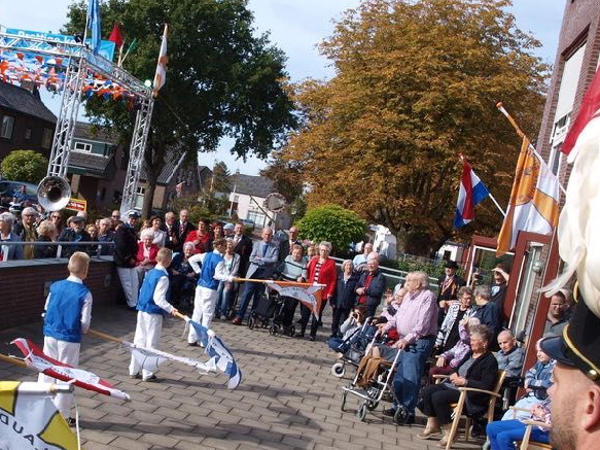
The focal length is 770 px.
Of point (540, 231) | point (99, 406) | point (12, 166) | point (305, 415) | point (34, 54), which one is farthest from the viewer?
point (12, 166)

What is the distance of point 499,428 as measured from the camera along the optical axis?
850cm

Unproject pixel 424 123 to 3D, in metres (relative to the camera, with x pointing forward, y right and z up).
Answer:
(34.65, 5.39, 4.41)

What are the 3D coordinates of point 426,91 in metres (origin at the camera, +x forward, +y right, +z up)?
(34.63, 5.45, 5.78)

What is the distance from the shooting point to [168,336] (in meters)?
13.9

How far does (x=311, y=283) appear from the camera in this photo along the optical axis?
1575 centimetres

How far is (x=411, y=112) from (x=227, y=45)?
16536 mm

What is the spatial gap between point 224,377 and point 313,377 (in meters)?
2.05

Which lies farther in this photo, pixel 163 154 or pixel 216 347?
pixel 163 154

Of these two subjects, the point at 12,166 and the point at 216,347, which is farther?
the point at 12,166

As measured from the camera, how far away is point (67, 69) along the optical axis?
18950 mm

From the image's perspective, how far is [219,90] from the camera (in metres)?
47.4

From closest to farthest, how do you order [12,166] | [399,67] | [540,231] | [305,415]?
[305,415] < [540,231] < [399,67] < [12,166]

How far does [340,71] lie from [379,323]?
26046 millimetres

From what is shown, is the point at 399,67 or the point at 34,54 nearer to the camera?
the point at 34,54

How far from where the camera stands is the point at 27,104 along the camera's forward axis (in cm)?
6409

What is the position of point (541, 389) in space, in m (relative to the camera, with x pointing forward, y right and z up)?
(8.79, 2.71, -1.86)

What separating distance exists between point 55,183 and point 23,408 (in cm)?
1492

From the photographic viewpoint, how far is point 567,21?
60.7 feet

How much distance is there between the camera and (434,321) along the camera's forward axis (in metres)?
10.8

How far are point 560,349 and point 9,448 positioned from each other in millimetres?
3036

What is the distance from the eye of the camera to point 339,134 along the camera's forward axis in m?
36.9

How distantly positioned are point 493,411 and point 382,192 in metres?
26.8
